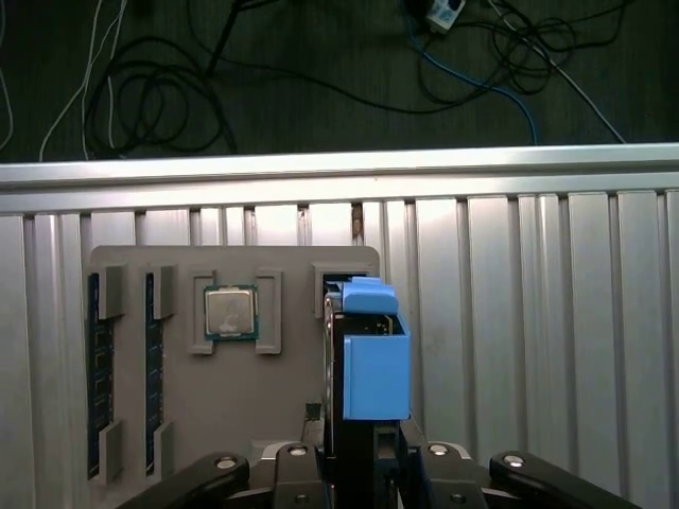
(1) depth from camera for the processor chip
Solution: 0.288 metres
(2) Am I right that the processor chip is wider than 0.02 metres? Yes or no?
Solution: yes
